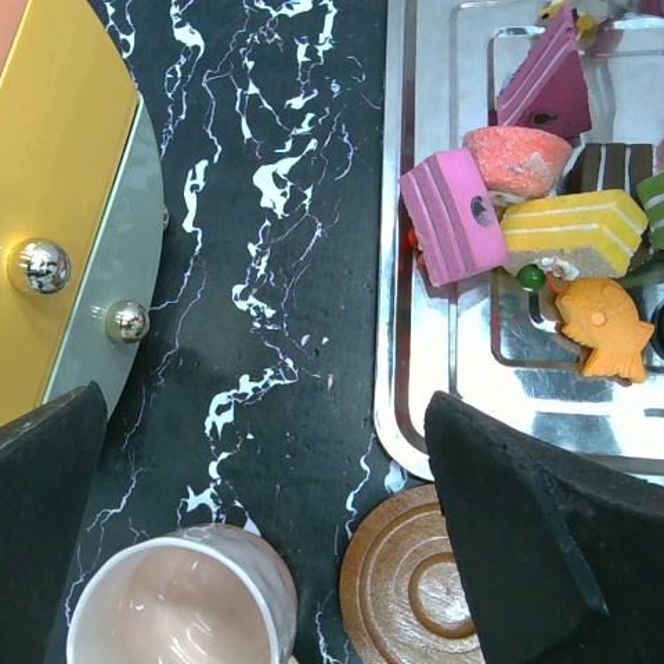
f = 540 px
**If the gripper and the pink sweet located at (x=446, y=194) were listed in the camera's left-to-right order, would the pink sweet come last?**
yes

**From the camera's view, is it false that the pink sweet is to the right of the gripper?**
no

